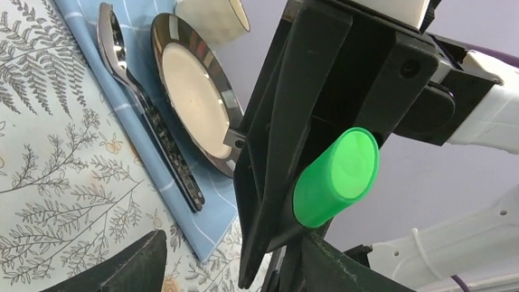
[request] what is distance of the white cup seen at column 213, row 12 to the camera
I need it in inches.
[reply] 19.4 in.
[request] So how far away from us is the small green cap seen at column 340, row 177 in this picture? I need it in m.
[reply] 0.103 m.
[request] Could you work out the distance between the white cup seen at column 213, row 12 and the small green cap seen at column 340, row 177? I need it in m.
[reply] 0.467 m.
